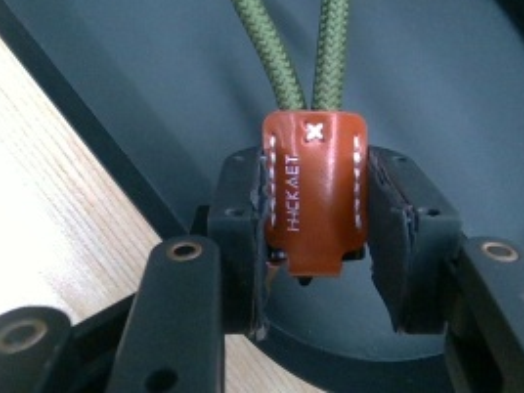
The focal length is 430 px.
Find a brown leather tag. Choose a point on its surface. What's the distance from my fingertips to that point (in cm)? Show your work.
Where the fingertips would meet: at (312, 182), depth ≈ 11.2 cm
Brown leather tag: at (315, 141), depth ≈ 8.2 cm
Ahead = object depth − fingertip depth = 8.2 − 11.2 = -3.0 cm
Right of the fingertips ≈ -0.2 cm
Down from the fingertips ≈ -1.0 cm
Distance = √(ahead² + right² + down²) = √((-3.0)² + (-0.2)² + (-1.0)²) = 3.2 cm
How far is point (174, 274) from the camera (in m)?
0.062
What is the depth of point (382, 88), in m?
0.161
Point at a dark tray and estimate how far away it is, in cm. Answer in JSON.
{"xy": [493, 88], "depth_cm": 16.3}
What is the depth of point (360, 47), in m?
0.161
